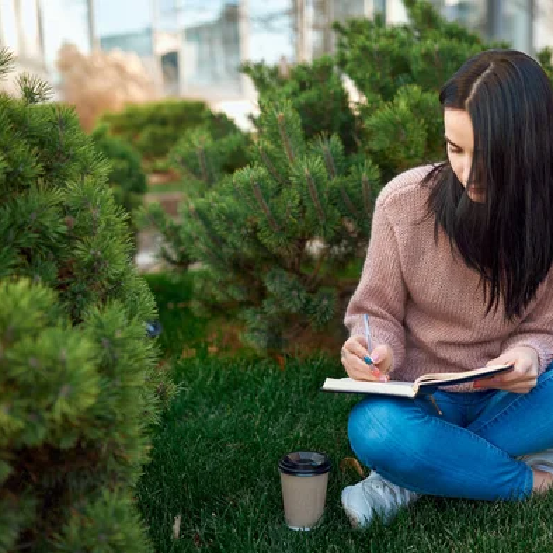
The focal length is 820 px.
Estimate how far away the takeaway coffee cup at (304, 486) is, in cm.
188.4
